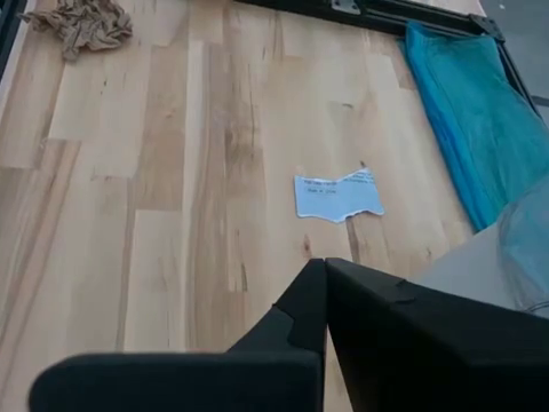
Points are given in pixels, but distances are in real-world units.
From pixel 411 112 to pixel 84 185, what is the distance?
435 millimetres

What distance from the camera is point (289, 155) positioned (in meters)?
0.439

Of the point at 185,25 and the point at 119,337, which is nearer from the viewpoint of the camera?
the point at 119,337

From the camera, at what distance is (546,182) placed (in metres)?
0.223

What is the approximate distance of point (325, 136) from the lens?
46.7 centimetres

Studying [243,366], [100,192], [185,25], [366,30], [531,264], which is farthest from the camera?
[366,30]

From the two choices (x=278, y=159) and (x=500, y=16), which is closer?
(x=278, y=159)

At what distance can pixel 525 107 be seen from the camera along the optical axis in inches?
22.79

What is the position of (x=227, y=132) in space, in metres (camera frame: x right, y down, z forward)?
(-0.054, -0.085, 0.431)

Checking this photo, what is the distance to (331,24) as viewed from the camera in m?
0.577

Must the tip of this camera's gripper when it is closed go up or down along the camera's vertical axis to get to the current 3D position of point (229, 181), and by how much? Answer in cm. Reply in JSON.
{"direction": "up", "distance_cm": 4.6}

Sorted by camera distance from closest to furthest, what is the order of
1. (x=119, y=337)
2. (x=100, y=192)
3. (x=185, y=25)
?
(x=119, y=337) < (x=100, y=192) < (x=185, y=25)

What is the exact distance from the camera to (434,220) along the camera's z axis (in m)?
0.453

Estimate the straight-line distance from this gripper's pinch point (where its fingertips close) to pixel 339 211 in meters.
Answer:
0.319

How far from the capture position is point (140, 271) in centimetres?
33.6

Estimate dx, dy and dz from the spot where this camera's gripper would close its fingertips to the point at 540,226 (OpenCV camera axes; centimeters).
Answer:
(14.5, -0.7, 10.7)

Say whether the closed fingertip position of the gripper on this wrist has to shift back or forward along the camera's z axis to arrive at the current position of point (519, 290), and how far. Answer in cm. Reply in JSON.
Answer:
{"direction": "forward", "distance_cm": 11.1}

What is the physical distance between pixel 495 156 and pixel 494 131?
2.18 inches

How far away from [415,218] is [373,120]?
0.149 meters

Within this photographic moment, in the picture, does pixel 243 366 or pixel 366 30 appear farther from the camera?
pixel 366 30

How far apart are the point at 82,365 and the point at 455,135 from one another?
22.00 inches

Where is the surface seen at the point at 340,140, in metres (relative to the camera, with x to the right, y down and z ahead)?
(0.084, -0.084, 0.472)

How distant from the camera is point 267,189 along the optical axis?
410mm

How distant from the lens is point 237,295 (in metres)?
0.349

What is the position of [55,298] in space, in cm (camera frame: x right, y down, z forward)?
(-18.0, 7.6, 30.9)

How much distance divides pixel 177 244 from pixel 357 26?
462 millimetres

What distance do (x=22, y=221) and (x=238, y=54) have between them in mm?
321
